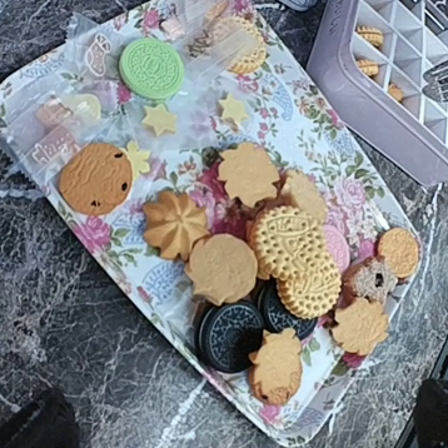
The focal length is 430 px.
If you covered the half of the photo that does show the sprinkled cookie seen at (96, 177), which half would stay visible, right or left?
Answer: right
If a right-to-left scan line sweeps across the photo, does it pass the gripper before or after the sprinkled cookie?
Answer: before
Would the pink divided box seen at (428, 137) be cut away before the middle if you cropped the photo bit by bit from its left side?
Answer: no
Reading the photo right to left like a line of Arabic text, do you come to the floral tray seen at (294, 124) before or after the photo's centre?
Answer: before
